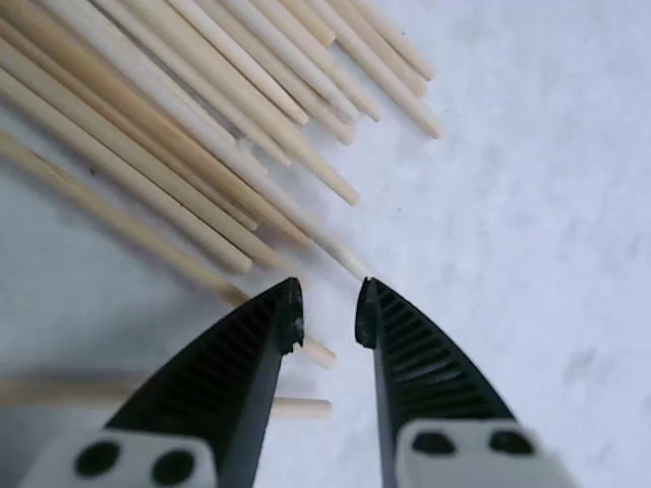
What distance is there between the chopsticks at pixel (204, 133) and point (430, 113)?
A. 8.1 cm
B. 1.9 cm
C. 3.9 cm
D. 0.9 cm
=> A
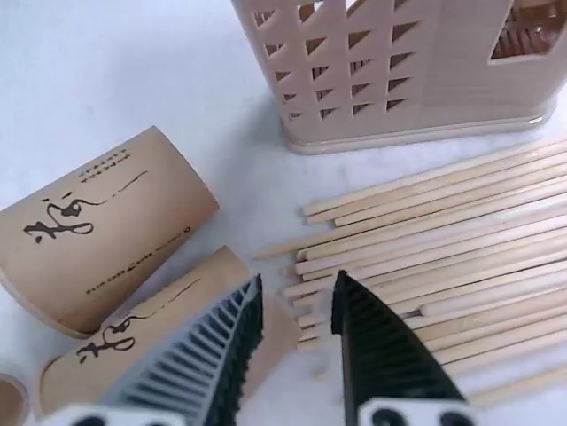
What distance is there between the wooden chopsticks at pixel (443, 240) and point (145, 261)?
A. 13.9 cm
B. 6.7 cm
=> A
